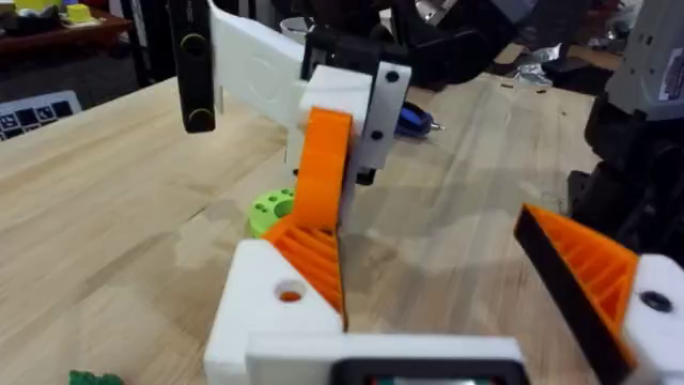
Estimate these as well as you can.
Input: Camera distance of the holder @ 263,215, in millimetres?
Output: Maybe 404 millimetres.
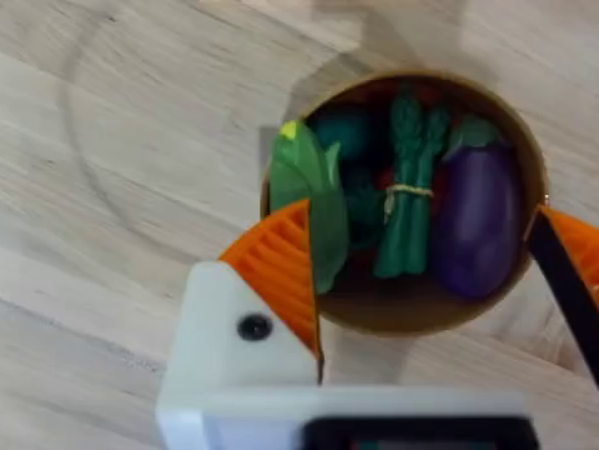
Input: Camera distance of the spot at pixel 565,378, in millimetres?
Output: Maybe 345 millimetres.
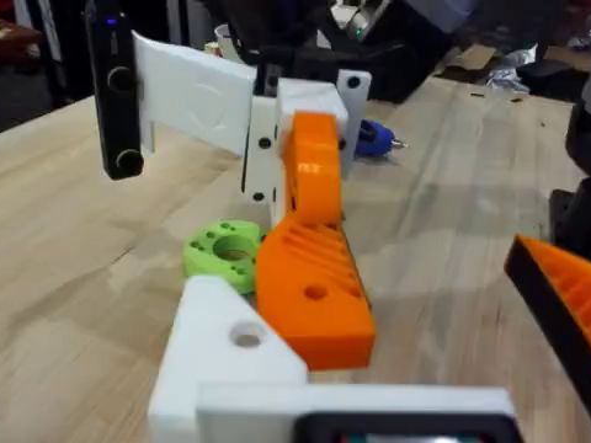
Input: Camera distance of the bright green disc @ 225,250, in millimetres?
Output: Maybe 429 millimetres.
